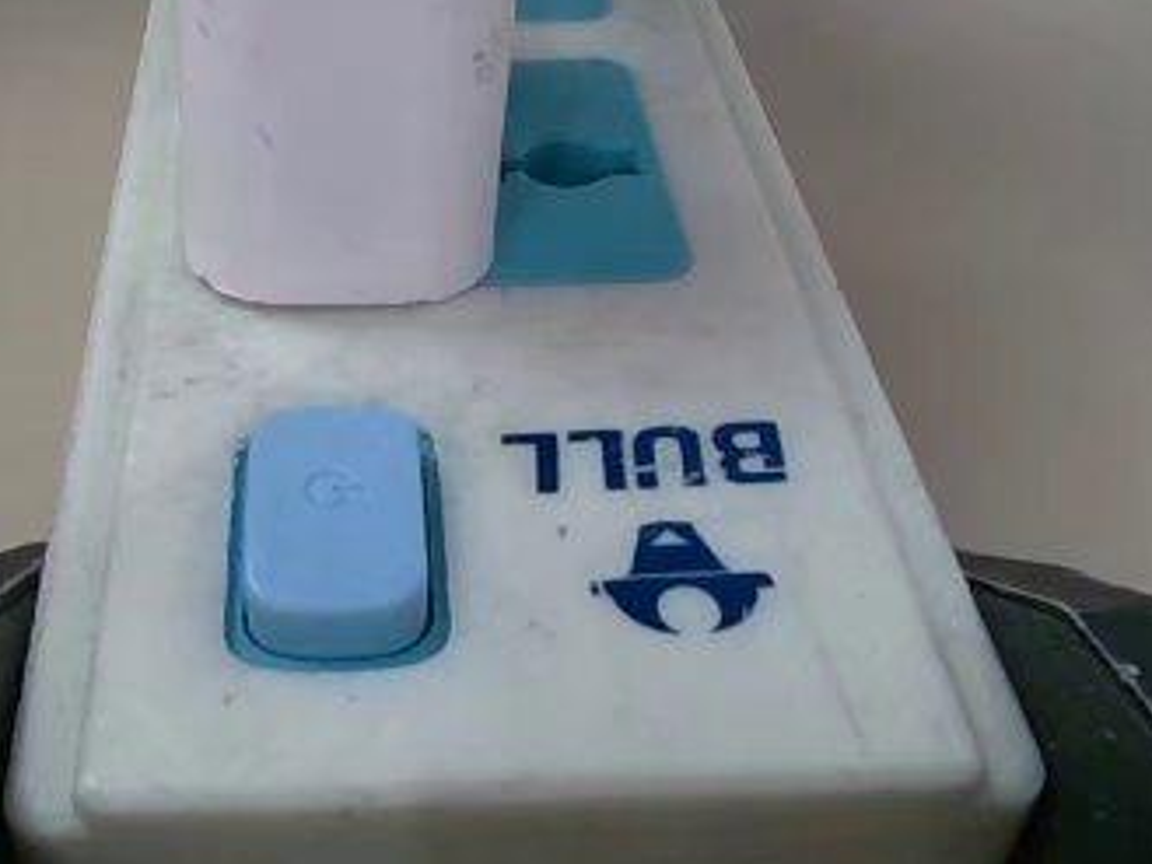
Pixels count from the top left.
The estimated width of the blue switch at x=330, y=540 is 1.2 cm.
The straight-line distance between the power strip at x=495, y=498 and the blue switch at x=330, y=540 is 1.2 cm.
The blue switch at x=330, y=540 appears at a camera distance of 7.8 cm.
